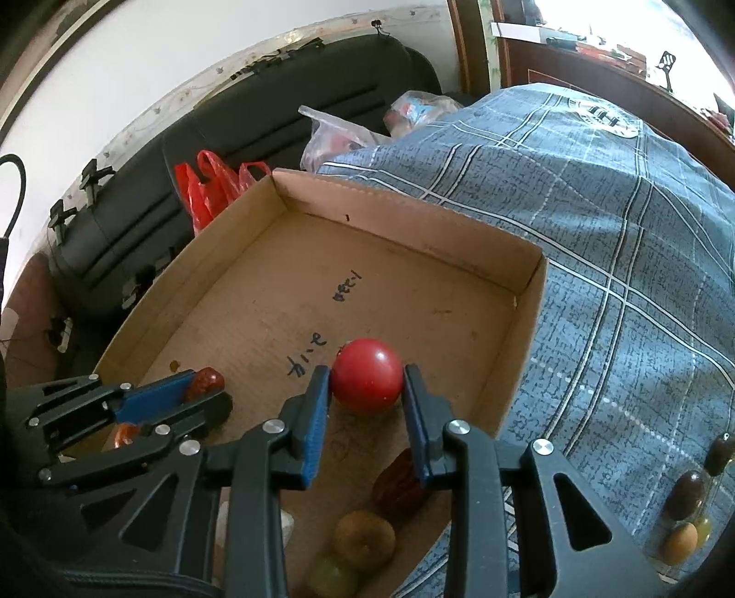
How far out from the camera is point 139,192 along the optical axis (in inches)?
28.03

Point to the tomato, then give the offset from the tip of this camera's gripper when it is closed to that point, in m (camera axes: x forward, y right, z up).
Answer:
(368, 382), offset (-0.024, 0.001, 0.006)

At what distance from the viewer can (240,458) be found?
0.206 ft

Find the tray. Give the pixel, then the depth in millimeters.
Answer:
(524, 345), 101 millimeters

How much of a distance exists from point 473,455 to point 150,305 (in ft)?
0.668

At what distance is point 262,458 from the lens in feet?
0.211

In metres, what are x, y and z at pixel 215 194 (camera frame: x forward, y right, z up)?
(0.735, -0.451, 0.331)

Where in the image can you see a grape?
[331,575]

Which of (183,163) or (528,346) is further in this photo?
(183,163)

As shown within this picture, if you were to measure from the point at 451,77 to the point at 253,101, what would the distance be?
0.906m

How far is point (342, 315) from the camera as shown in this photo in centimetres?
15.8

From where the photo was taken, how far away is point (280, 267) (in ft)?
0.614

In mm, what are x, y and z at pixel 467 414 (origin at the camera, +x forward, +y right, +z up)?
(119, 49, -52)

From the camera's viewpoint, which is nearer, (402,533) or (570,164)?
(402,533)

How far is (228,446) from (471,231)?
14.5cm

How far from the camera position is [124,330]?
14.2cm

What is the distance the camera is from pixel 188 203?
0.715 meters

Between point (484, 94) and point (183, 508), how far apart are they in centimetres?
147.8

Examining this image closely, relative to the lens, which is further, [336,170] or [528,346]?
[336,170]

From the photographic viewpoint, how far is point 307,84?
738 millimetres

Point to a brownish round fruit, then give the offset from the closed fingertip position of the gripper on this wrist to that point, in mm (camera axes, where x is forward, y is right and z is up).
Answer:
(365, 534), offset (-48, 0, -51)
